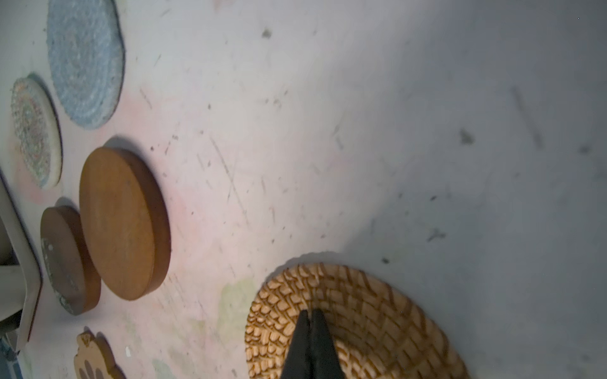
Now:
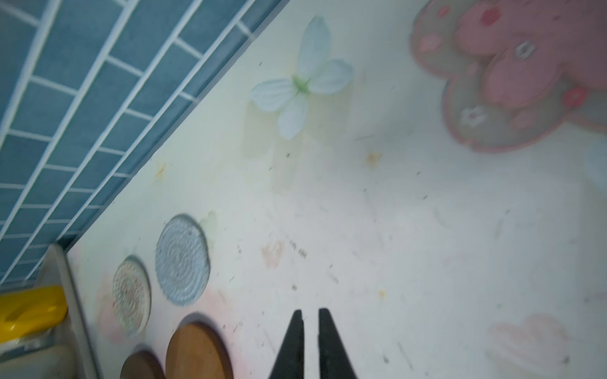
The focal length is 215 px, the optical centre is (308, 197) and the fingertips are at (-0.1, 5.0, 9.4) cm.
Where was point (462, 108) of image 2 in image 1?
out of view
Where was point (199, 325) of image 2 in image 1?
[113, 148]
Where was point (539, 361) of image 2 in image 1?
out of view
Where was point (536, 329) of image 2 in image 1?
out of view
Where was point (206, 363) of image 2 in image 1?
[125, 200]
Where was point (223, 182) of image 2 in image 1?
out of view
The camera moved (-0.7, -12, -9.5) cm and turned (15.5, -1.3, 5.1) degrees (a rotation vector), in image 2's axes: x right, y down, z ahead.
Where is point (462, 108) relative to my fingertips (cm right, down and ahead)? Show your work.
In image 1: out of view, so can't triangulate
Estimated depth ≈ 15.3 cm
Right of the camera ≈ 11.0 cm
Down from the camera ≈ -6.0 cm
From the fingertips = (right, down, depth) − fingertips = (11.0, -6.0, 15.3) − (-0.1, 5.0, 9.4) = (11.1, -11.0, 5.9) cm
Between the fingers? no
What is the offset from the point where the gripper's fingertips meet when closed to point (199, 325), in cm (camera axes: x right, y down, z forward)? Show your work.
In image 1: (113, 148)
Lens distortion: small, but non-square pixels can throw off triangulation
Estimated depth ≈ 25.4 cm
Right of the camera ≈ -12.9 cm
Down from the camera ≈ 14.2 cm
From the fingertips = (right, down, depth) − fingertips = (-12.9, 14.2, 25.4) − (-0.1, 5.0, 9.4) = (-12.8, 9.2, 16.0) cm
Between the fingers? no
